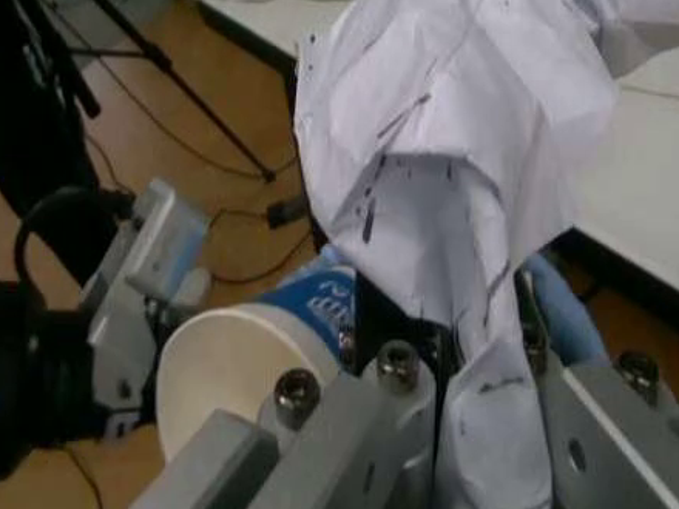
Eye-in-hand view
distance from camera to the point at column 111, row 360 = 0.25m
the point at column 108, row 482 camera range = 1.18m
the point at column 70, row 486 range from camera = 1.20m
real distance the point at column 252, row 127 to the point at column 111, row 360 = 1.66m
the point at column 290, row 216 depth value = 1.52m
